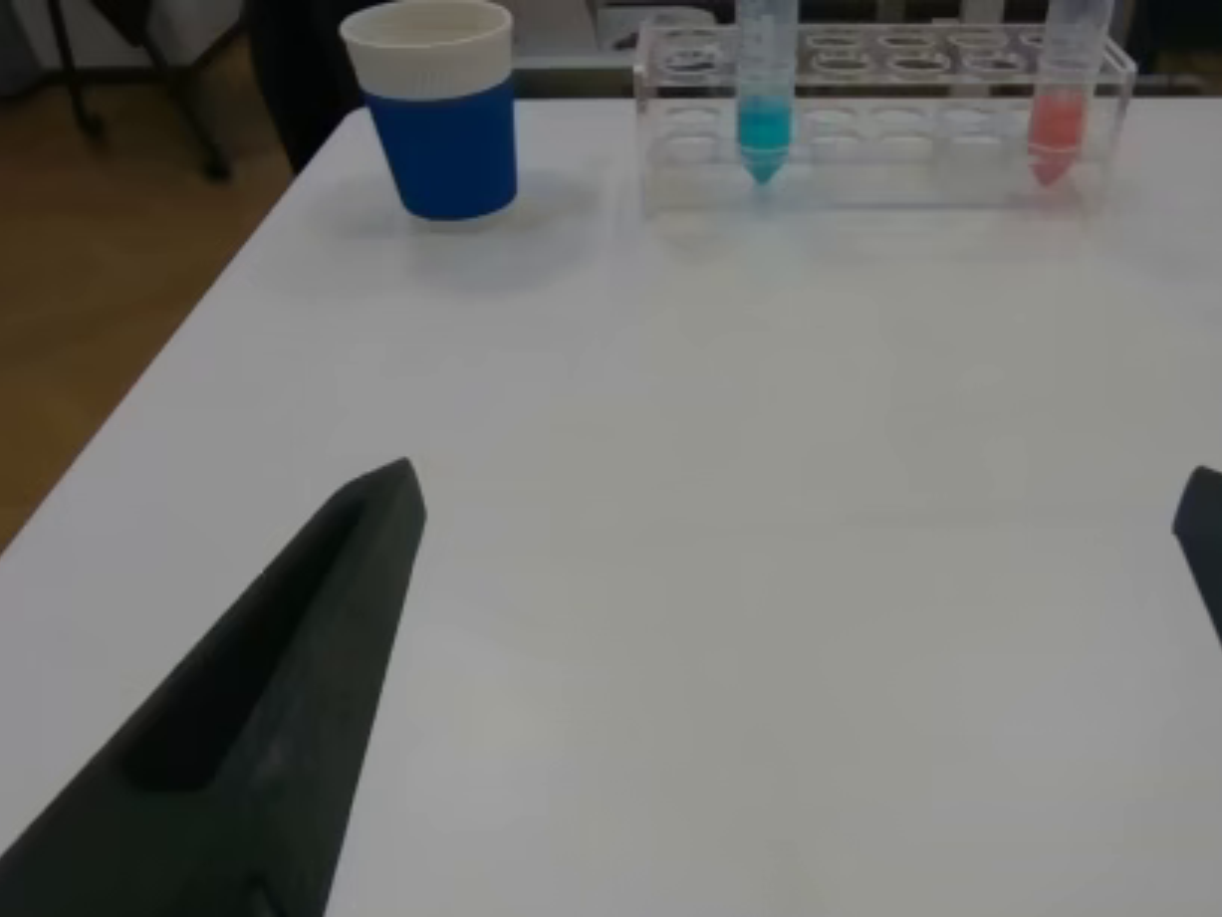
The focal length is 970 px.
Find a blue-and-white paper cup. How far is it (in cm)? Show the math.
Position in the image: (431, 61)
Edge pixels: (372, 113), (512, 107)
Apparent span = sqrt((512 - 372)^2 + (113 - 107)^2) = 140 px
Physical span: about 6.4 cm
Depth = focal length * physical span / apparent span = 970 * 6.4 / 140 = 44.3 cm
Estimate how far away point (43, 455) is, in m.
1.512
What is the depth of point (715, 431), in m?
0.369
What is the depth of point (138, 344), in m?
1.744
